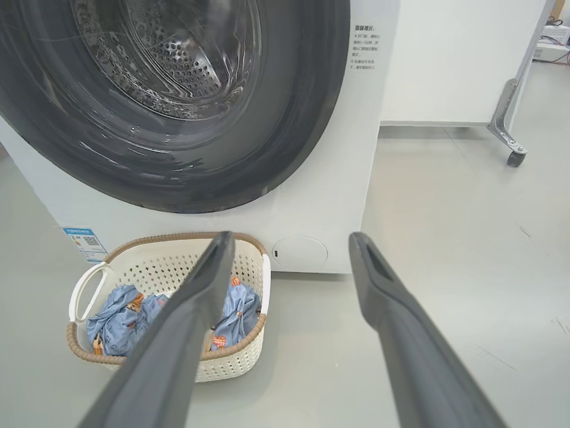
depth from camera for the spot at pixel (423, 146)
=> around 40.1 inches
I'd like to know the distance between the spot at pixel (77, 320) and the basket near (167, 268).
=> around 6.9 inches
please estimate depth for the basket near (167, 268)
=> around 21.6 inches
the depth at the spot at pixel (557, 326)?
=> around 20.3 inches
